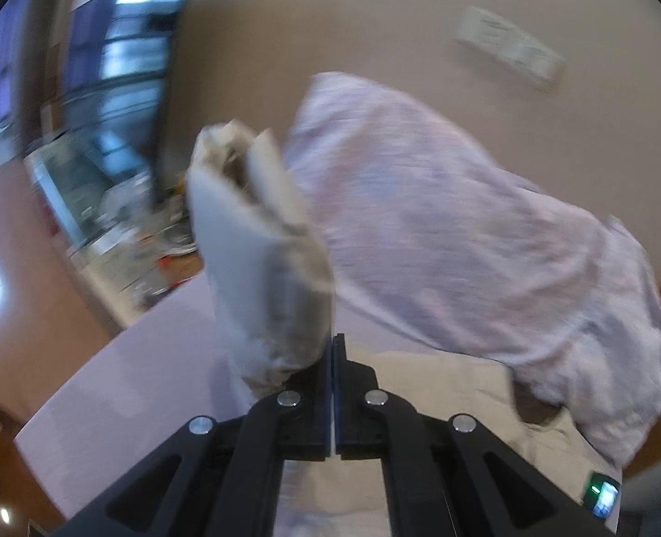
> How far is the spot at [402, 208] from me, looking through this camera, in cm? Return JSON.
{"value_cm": 37.1}
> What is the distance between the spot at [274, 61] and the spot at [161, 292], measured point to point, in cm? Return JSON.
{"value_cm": 59.7}
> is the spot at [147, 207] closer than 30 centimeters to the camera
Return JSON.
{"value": false}
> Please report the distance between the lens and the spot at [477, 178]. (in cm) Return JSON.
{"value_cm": 33.2}
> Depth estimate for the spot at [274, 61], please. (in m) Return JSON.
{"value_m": 0.478}
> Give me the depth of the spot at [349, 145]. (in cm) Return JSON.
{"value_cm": 37.5}
